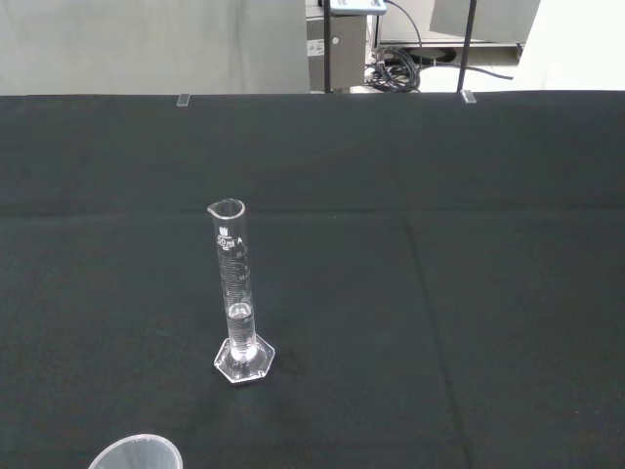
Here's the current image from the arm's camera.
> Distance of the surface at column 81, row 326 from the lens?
64.5 centimeters
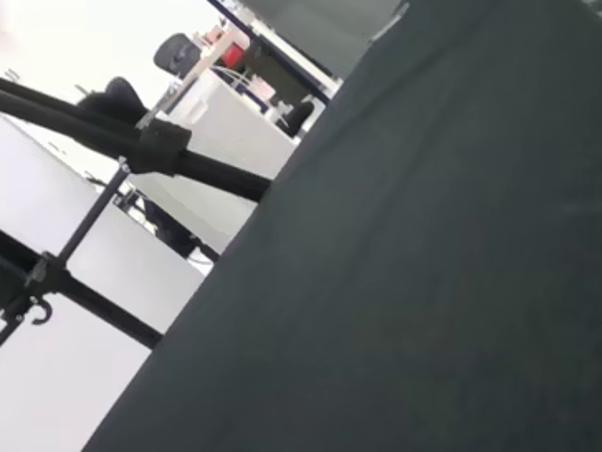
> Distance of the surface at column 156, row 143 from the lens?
71.5 centimeters
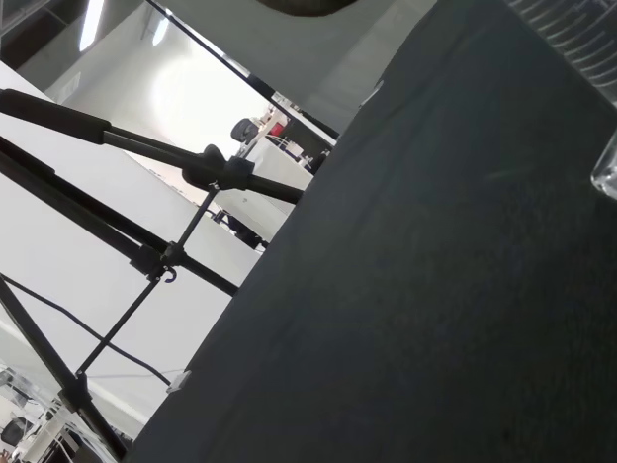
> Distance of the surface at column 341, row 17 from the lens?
184.9 centimeters
